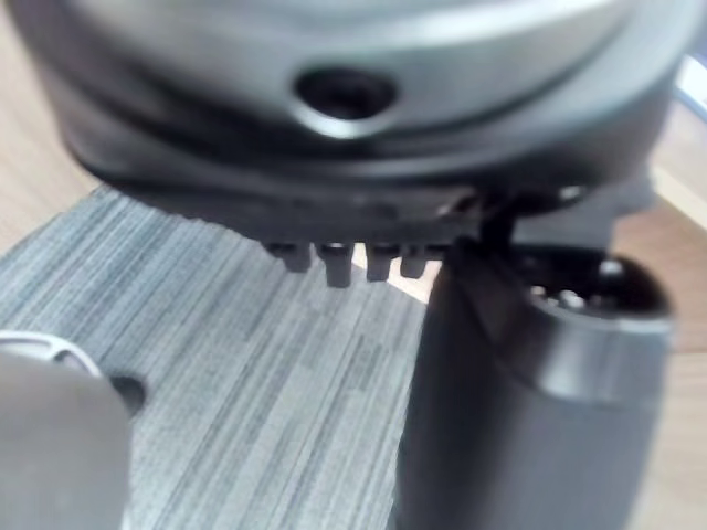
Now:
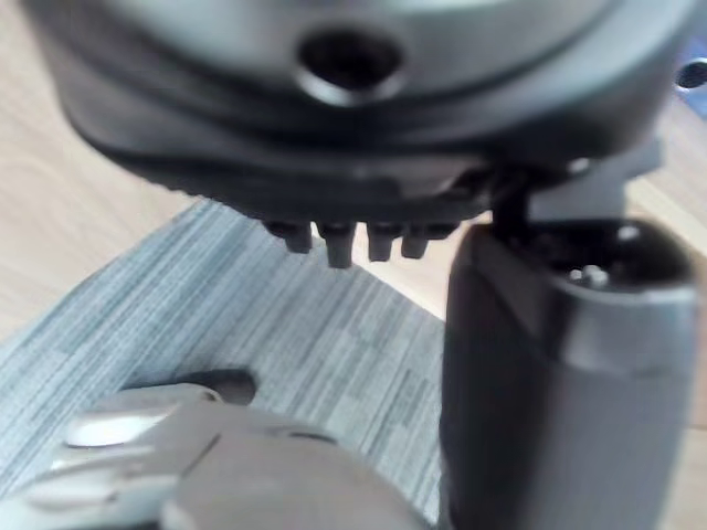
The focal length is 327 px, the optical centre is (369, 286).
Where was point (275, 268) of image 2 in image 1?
[214, 242]
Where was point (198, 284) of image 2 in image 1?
[128, 261]
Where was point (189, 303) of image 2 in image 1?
[119, 281]
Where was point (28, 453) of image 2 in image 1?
out of view
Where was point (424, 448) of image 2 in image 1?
[383, 411]
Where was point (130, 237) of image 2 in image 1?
[45, 210]
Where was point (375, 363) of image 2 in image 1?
[327, 331]
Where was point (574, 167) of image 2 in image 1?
moved
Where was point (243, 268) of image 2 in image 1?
[178, 243]
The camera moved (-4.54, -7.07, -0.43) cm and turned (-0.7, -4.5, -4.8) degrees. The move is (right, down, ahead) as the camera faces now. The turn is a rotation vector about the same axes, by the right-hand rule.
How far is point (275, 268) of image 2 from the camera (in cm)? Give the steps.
Same point in image 1: (214, 242)
Lens distortion: small
With the camera's turn undone = (214, 242) rotated by (0.7, 4.5, 4.8) degrees = (248, 228)
Parallax in y = 228 - 268 = -40 px
Pixels from centre = 228 - 286 = -58 px
Depth = (focal length * move down - pixels from centre * move ahead) / parallax = (327 * (-7.07) - (-58) * (-0.43)) / (-40) = (-2311.89 - 24.94) / (-40) = -2336.83 / (-40) = 58.4 cm
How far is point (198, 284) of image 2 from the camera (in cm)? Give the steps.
Same point in image 1: (128, 261)
Lens distortion: small
With the camera's turn undone = (128, 261) rotated by (0.7, 4.5, 4.8) degrees = (168, 240)
Parallax in y = 240 - 284 = -44 px
Pixels from centre = 240 - 286 = -46 px
Depth = (focal length * move down - pixels from centre * move ahead) / parallax = (327 * (-7.07) - (-46) * (-0.43)) / (-44) = (-2311.89 - 19.78) / (-44) = -2331.67 / (-44) = 53.0 cm
